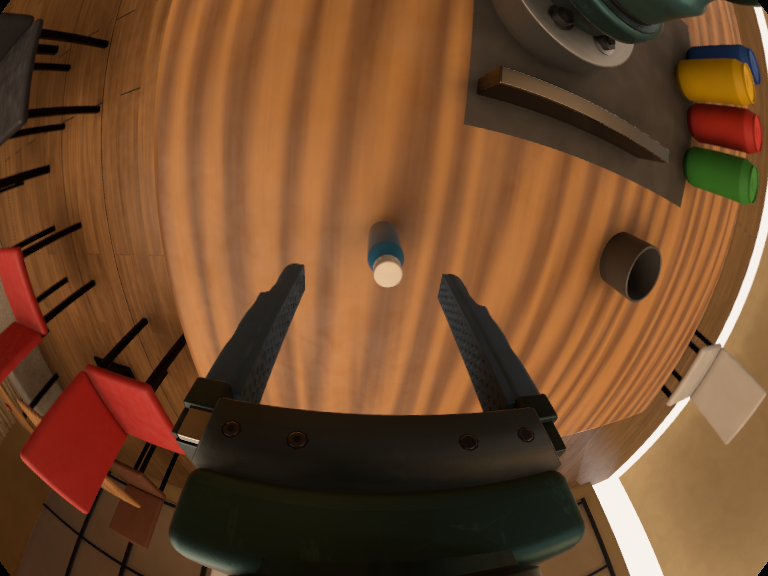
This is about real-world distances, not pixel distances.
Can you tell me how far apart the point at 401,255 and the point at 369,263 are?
2.3 centimetres

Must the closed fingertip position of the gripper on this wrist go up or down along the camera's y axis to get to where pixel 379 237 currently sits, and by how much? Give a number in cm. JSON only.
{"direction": "up", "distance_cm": 3.2}

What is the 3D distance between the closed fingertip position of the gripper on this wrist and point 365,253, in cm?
9.8

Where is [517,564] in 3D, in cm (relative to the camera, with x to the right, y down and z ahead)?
(2.3, 4.7, 2.8)

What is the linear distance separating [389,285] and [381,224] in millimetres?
78

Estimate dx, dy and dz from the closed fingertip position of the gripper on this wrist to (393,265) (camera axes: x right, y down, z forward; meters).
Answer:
(0.012, -0.010, 0.002)

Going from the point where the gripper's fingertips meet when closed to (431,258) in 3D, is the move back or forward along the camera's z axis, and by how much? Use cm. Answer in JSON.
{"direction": "forward", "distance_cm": 9.8}

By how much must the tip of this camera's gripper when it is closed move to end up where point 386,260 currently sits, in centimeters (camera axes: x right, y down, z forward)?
(0.8, -1.3, 0.2)

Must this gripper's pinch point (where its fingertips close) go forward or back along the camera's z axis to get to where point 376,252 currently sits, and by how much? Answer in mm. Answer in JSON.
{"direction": "forward", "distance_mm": 20}

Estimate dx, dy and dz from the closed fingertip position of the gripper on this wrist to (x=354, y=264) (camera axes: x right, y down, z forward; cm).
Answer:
(-2.1, -1.8, 9.7)

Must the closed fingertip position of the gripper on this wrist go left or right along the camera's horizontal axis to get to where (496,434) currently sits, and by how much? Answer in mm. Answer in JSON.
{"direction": "right", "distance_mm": 33}

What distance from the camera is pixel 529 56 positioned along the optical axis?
0.579 feet

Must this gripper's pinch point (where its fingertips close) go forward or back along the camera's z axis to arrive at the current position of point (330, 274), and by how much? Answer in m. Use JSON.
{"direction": "forward", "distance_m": 0.101}

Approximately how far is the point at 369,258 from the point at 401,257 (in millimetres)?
22

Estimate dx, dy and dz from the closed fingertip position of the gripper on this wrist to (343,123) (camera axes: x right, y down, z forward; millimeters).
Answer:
(-27, -133, 39)

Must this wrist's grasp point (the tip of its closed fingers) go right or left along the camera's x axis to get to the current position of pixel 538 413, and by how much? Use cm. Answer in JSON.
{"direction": "right", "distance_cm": 5.3}

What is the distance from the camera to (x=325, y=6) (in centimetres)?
15.4

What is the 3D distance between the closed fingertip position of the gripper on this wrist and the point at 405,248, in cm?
10.1

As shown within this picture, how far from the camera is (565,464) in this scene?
6.950ft

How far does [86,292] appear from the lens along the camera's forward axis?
3.397 feet
